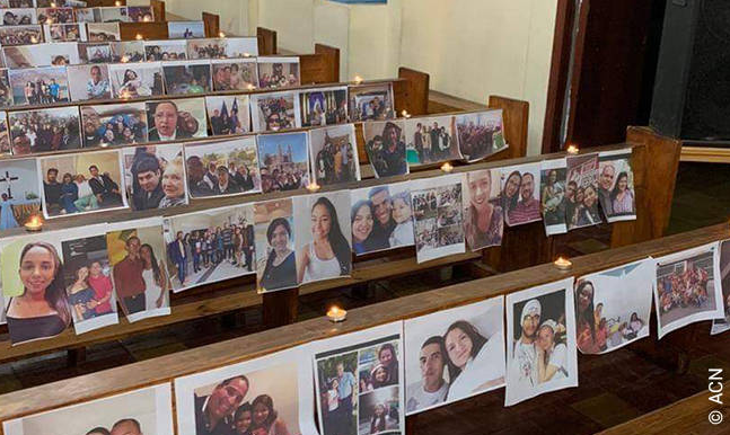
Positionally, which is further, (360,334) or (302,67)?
(302,67)

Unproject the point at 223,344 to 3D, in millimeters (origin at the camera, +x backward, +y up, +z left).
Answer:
(-2613, -357, 396)

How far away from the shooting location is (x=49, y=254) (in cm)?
338

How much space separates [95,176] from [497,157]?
2.84m

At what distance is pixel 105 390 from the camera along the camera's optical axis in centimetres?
232

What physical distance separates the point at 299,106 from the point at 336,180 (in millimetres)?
1189

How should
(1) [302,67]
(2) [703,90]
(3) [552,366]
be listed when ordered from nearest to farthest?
(3) [552,366] < (2) [703,90] < (1) [302,67]

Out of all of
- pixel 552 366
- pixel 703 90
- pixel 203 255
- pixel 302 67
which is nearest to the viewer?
pixel 552 366

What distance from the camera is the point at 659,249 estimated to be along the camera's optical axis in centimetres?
364

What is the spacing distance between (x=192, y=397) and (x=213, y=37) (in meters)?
6.59

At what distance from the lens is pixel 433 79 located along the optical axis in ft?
27.0

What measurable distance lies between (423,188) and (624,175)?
1392 mm

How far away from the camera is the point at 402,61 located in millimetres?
8350

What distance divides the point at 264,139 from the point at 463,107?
118 inches

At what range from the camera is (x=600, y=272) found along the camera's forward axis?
11.1ft

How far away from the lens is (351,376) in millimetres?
2717

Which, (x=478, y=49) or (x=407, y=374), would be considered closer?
(x=407, y=374)

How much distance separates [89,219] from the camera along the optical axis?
3.72 m

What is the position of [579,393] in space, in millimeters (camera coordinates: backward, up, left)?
(-4084, -775, -941)

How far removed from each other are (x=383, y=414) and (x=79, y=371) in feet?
6.11

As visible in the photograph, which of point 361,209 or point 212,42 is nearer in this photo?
point 361,209

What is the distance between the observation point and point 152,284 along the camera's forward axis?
370 centimetres

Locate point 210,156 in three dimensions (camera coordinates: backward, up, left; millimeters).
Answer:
(-4663, 308, 775)
